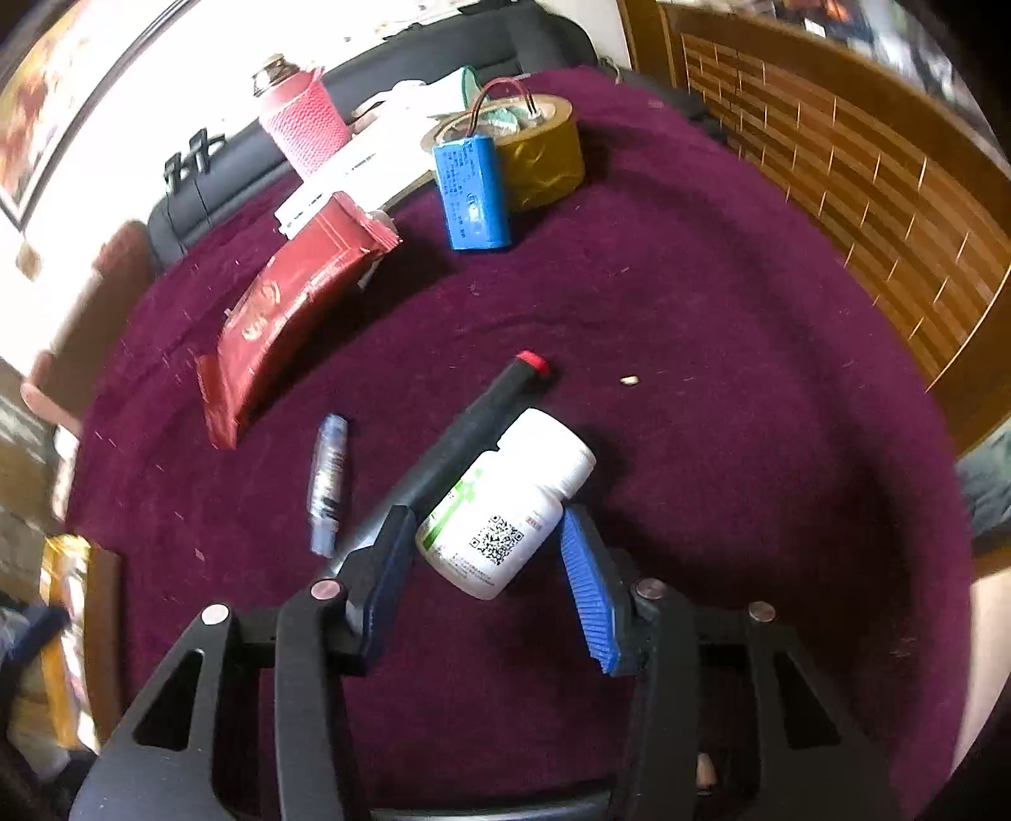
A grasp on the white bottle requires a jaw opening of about 3.2cm.
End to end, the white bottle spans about 5.8cm.
